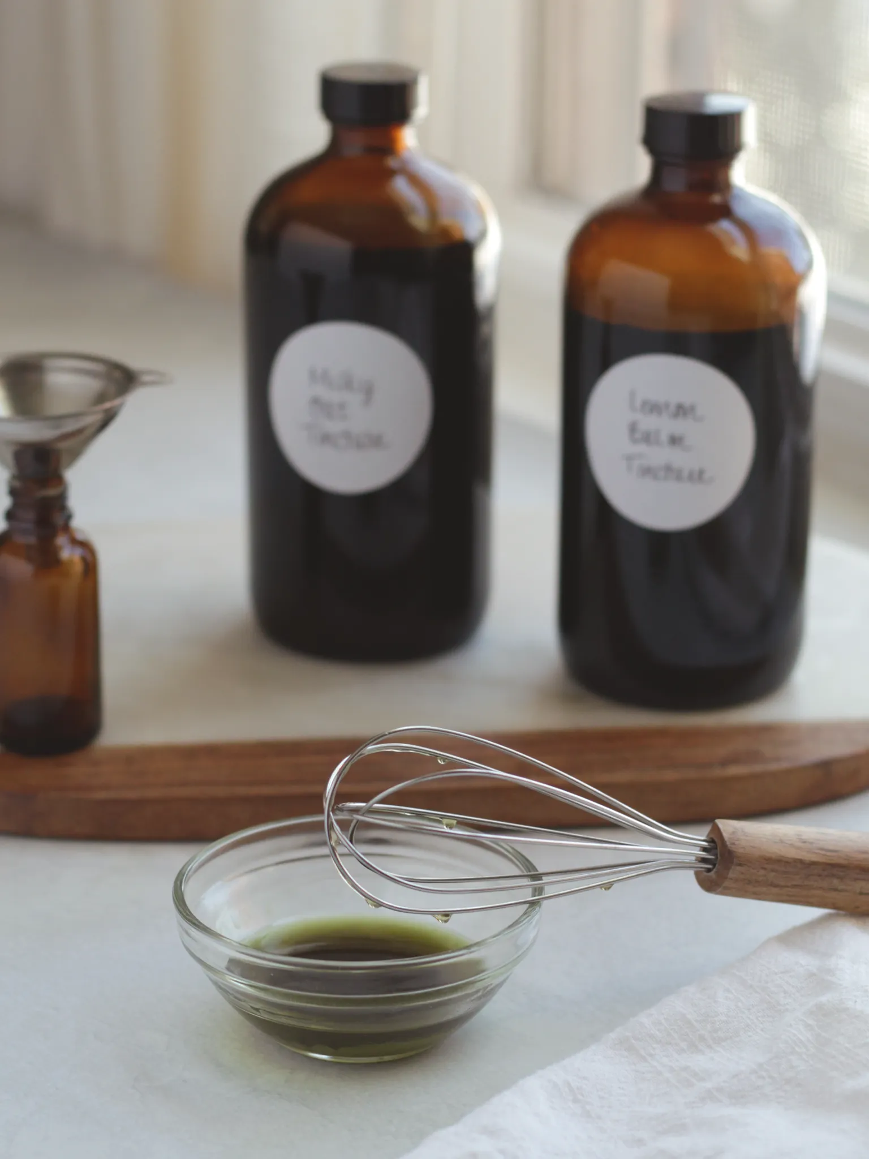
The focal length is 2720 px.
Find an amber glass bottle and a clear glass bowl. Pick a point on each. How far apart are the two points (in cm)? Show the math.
Amber glass bottle: pixel (689, 423), depth ~ 76.3 cm
Clear glass bowl: pixel (332, 987), depth ~ 63.6 cm
Offset in the image plane ~ 16.9 cm
Depth offset = 76.3 - 63.6 = 12.7 cm
Straight-line distance = sqrt(offset in the image plane**2 + depth offset**2) = sqrt(16.9**2 + 12.7**2) = 21.1 cm
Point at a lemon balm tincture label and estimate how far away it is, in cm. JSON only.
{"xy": [669, 441], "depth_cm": 76.7}
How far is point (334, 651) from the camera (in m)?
0.835
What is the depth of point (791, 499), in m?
0.781
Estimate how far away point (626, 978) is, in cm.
68.3
